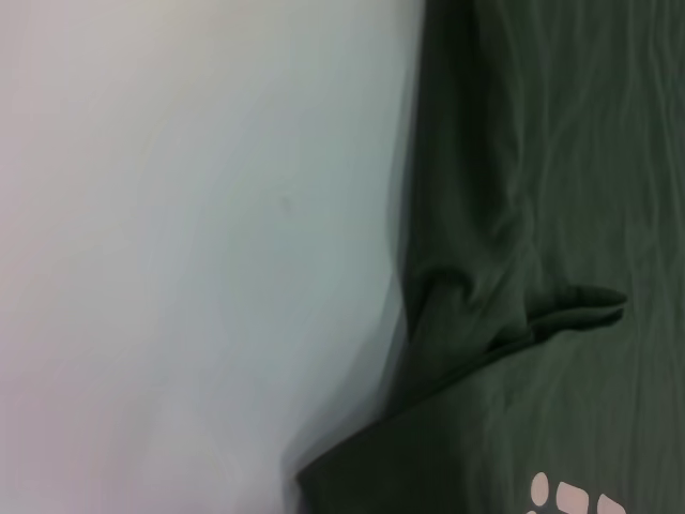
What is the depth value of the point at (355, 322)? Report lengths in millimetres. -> The point at (355, 322) lies at roughly 206 millimetres from the camera.
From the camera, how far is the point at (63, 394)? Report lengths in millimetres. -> Seen from the camera, the point at (63, 394) lies at a depth of 143 millimetres.
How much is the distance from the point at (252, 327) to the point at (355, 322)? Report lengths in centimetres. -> The distance from the point at (252, 327) to the point at (355, 322) is 4.0 centimetres.
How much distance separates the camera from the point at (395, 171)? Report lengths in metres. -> From where the picture was taken, the point at (395, 171) is about 0.222 metres away.
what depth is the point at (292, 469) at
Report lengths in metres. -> The point at (292, 469) lies at roughly 0.186 metres from the camera.
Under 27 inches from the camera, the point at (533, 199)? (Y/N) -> Y
